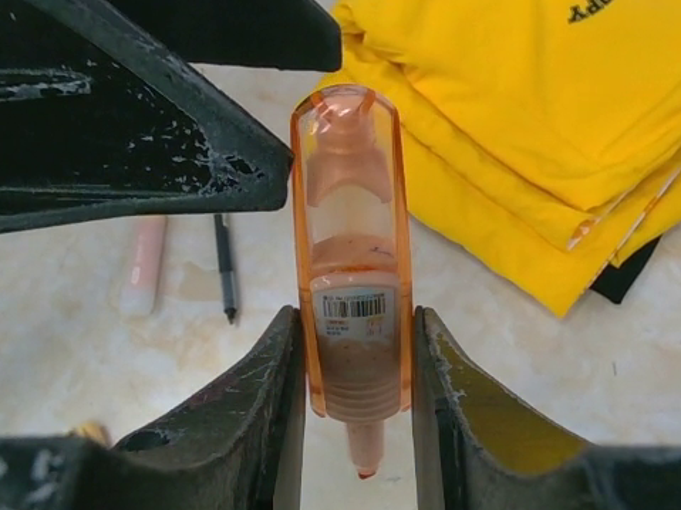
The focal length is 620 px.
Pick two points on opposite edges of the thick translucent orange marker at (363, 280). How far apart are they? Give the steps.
Actual span ≈ 2.3 cm
Endpoints: (299, 285), (410, 278)
Apparent span = sqrt((410 - 299)^2 + (285 - 278)^2) = 111 px
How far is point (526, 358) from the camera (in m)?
0.372
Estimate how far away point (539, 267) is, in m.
0.372
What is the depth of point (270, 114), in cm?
49.7
